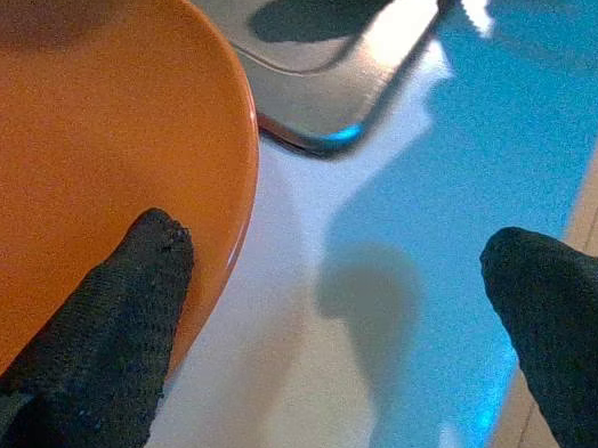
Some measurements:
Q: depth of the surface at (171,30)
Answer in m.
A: 0.128 m.
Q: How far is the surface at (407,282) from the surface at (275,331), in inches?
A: 1.7 in.
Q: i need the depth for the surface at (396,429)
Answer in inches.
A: 4.9 in.
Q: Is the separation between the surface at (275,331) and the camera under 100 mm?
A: No.
